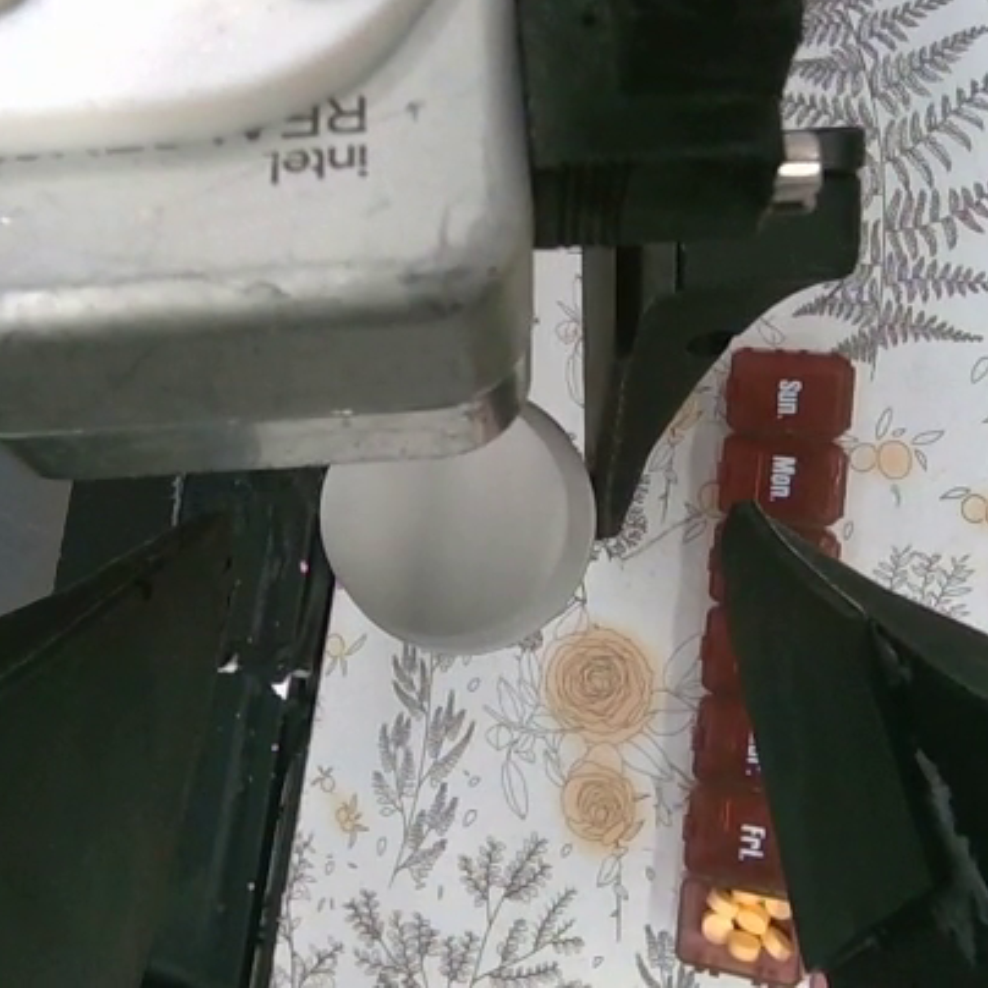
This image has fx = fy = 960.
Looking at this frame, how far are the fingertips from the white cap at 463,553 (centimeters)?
0.4
